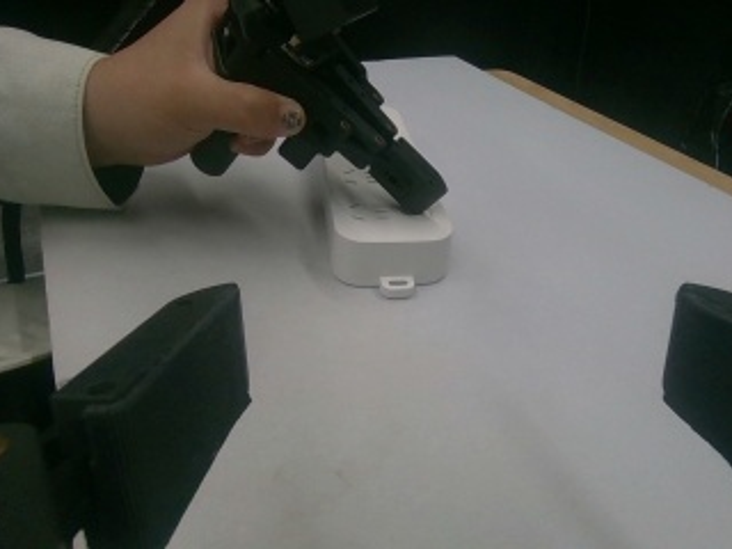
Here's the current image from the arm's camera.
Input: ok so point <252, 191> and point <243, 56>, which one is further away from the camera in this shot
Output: point <252, 191>
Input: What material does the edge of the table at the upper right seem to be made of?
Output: Wood
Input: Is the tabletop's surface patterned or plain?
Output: Plain
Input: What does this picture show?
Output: A hand in a light sleeve holds a black device against a white power strip on a pale table, with two dark gripper jaws in the foreground.
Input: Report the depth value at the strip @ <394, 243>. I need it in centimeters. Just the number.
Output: 26.4
